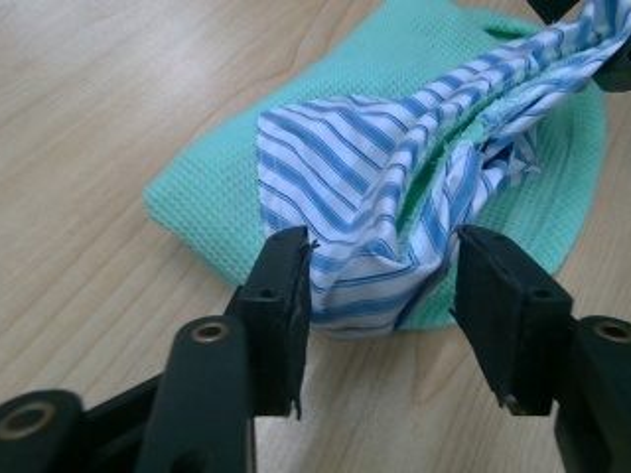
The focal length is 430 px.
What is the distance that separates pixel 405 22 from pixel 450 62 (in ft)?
0.10

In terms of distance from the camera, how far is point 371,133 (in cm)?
13.6

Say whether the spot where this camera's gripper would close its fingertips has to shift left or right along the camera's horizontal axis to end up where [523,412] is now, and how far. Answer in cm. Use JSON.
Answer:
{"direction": "right", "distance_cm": 2.2}

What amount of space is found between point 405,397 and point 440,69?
130 millimetres

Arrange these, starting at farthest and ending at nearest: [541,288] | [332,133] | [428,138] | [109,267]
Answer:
1. [109,267]
2. [332,133]
3. [428,138]
4. [541,288]

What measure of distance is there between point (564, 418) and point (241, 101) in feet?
0.58

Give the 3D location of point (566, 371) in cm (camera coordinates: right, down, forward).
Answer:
(4.2, 2.2, 6.8)

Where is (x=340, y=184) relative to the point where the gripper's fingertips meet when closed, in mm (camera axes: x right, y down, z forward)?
(-8, -23, 18)

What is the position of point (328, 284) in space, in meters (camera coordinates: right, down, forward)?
(0.003, 0.011, 0.099)

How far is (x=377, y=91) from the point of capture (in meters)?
0.17

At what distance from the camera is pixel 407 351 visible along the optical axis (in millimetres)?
140

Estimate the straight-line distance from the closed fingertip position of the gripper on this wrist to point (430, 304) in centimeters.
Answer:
3.9

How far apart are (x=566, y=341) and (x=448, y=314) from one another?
0.239 ft

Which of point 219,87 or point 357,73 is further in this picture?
point 219,87

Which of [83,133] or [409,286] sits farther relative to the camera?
[83,133]

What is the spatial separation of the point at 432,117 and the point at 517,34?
118mm

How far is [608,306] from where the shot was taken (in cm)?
14.2

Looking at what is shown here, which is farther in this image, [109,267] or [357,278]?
[109,267]

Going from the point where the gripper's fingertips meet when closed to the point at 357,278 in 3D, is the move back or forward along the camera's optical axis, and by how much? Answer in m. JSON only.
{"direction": "back", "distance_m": 0.018}

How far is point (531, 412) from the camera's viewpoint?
7.5 cm

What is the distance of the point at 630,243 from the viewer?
152 millimetres

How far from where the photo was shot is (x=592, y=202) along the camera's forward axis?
161 mm

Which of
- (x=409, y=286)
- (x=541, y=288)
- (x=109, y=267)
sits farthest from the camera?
(x=109, y=267)

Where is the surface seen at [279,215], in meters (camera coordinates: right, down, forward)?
(-0.011, -0.006, 0.133)

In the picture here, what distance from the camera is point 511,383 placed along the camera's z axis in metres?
0.07

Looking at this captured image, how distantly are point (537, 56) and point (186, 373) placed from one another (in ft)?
0.45

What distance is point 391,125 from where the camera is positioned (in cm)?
13.6
